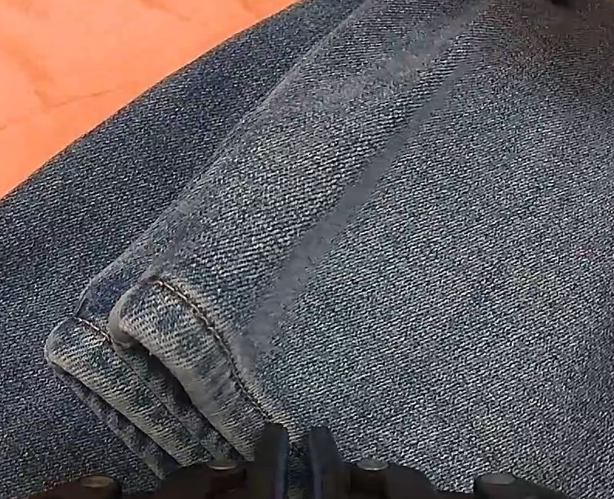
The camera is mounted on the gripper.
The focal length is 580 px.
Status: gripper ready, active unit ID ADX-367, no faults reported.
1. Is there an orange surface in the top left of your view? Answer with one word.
Yes
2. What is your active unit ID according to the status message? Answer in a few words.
ADX-367
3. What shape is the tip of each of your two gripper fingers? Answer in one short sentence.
Each fingertip is narrow and roughly rectangular.
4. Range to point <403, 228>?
16.4 centimetres.
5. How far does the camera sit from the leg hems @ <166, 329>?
13.3 centimetres.
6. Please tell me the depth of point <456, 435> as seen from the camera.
14.3 centimetres.
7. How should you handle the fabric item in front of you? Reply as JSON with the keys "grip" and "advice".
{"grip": "firm pinch", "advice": "Pinch the stitched edge between your fingers and lift slowly so the layers stay together."}
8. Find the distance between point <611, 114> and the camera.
18.9 centimetres.
